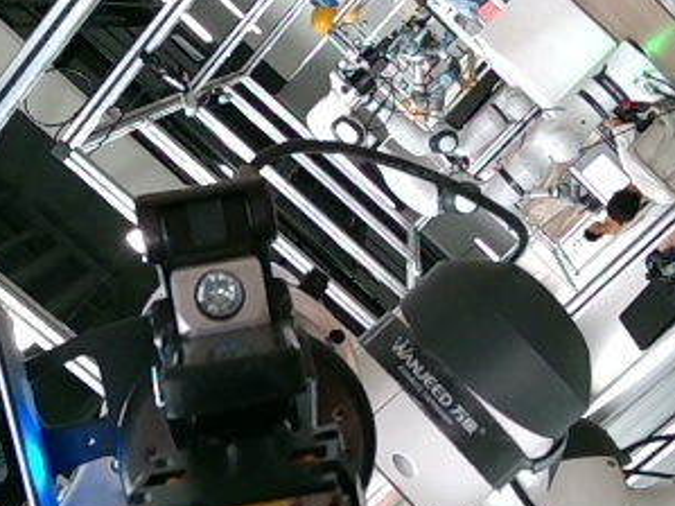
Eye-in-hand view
What's the spatial distance between the surface at (82, 7) and the surface at (251, 330), in centimetres? No need to be exact. Answer in a sentence.

I'd say 136cm.

The surface at (669, 39) vs the surface at (188, 208): how much deeper into the scene is the first, in centimetres? No need to be exact. Tell me briefly.

196cm, approximately.

Quick check: how far is the surface at (247, 452) from the surface at (188, 208), in centimetres? No need to be exact. Answer in a sentence.

It's about 5cm.

Nearer to camera: the surface at (296, 369), or the surface at (82, 7)? Answer in a sentence.

The surface at (296, 369) is nearer the lens.

Let me know the depth of the surface at (247, 452). Answer in centimetres. No need to be exact. Tell me briefly.

14cm, roughly.

